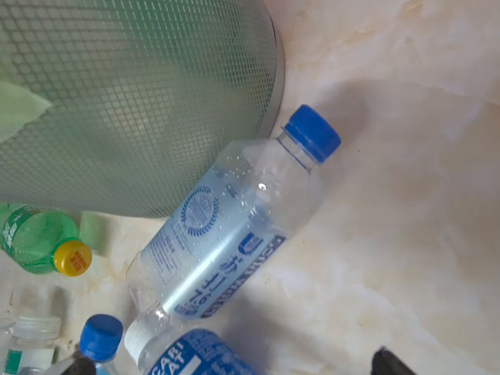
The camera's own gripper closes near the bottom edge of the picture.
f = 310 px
delta to the blue label @ (198, 374) (gripper frame): left: 1.7 cm / down: 7.0 cm / forward: 4.7 cm
wrist-cam TCP alignment to the blue cap @ (307, 127): right: 4.5 cm / up: 4.1 cm
the green bottle @ (34, 233) left/right of gripper: left
the green bottle @ (34, 233) forward distance from tips along the approach axis: 18.6 cm
fingertip plane to the blue cap @ (307, 127): 11.1 cm
